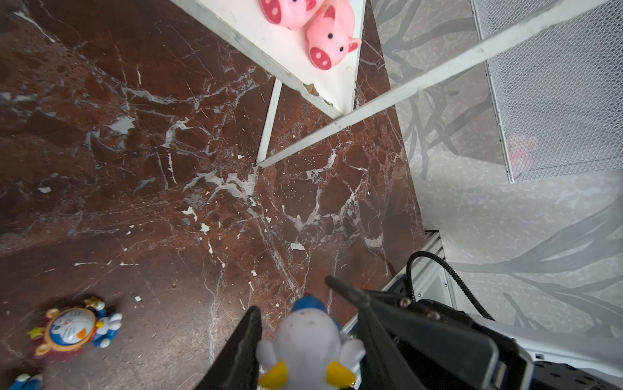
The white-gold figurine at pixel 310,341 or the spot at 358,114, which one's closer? the white-gold figurine at pixel 310,341
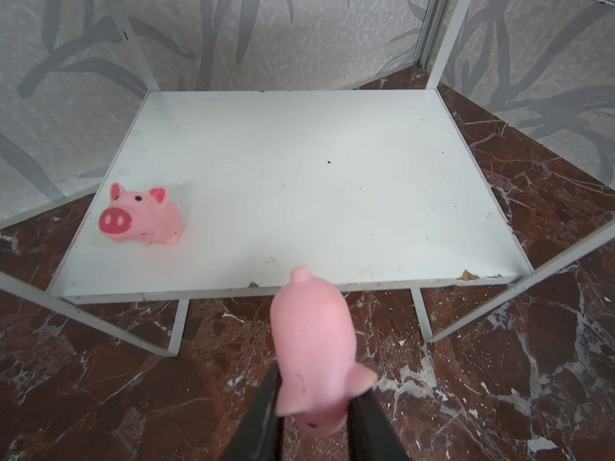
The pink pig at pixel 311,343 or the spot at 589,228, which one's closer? the pink pig at pixel 311,343
